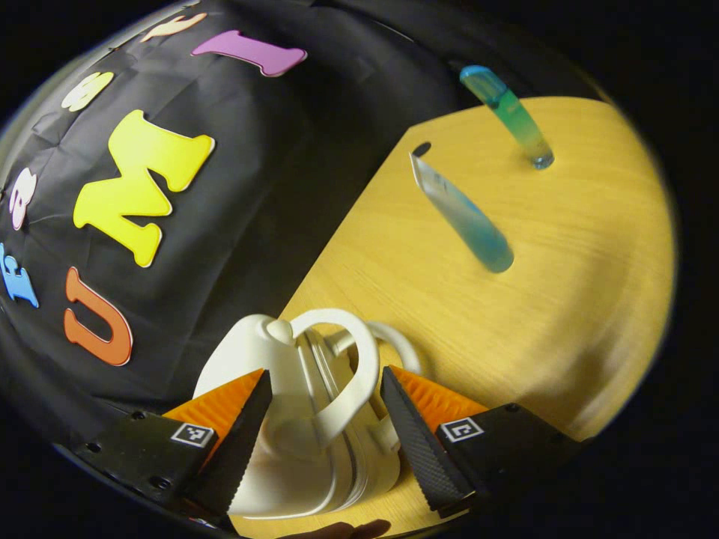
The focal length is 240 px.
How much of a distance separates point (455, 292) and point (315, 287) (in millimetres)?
292

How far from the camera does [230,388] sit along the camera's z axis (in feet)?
0.320

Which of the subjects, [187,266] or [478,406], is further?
[187,266]

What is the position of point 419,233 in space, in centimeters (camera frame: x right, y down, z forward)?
(8.2, -5.5, 31.0)

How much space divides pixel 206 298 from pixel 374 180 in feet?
1.574

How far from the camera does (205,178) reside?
14.17 inches

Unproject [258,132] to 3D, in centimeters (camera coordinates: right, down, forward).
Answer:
(-19.1, -31.5, 36.7)

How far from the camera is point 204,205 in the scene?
0.376m

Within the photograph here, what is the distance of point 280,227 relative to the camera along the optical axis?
453 millimetres

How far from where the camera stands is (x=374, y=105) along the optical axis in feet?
1.406

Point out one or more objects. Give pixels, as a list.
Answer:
- blue-green bottle (513, 120)
- small white suitcase (292, 456)
- tapered blue tube (464, 217)
- wooden table (569, 299)

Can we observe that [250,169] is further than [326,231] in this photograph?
No

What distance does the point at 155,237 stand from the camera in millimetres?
351

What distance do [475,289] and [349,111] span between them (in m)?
0.484

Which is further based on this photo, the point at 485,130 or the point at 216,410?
the point at 485,130

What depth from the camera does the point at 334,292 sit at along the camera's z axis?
0.394 meters

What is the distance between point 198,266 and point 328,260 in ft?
0.903

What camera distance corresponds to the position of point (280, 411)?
0.380 ft
